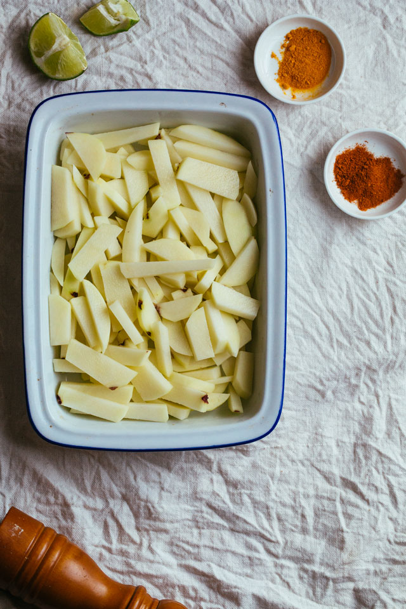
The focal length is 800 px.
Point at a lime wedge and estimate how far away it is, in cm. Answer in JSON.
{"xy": [56, 49], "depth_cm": 67.3}
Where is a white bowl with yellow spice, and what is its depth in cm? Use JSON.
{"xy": [299, 59], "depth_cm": 69.2}
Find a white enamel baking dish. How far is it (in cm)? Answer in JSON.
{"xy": [269, 273], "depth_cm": 62.1}
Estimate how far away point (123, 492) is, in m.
0.683
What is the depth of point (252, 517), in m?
0.687
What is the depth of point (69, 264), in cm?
63.6
